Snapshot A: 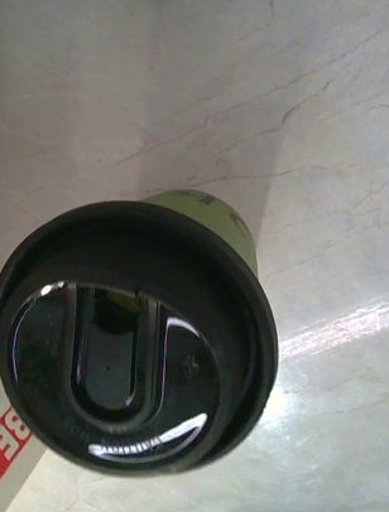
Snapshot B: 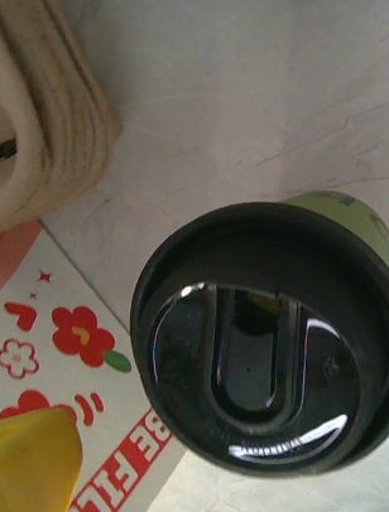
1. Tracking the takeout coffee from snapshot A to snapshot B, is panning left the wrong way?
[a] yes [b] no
[a] yes
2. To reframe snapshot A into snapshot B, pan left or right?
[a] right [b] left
[b] left
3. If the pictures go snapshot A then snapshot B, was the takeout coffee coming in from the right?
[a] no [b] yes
[a] no
